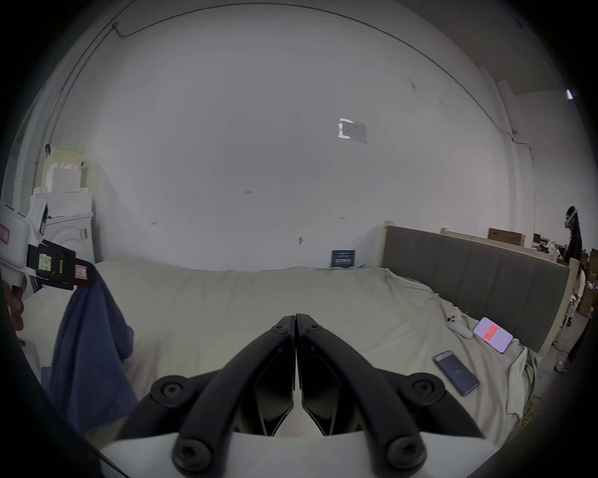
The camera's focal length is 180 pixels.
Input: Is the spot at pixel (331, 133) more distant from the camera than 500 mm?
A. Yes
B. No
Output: A
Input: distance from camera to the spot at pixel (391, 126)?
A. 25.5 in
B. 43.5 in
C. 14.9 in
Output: B
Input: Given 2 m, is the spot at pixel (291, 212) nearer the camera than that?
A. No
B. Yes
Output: B
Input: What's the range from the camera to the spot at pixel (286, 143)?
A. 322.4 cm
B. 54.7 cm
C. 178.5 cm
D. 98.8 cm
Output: D
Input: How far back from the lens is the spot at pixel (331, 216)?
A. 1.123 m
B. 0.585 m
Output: A
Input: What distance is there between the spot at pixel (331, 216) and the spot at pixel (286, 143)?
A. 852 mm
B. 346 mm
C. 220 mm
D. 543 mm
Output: D
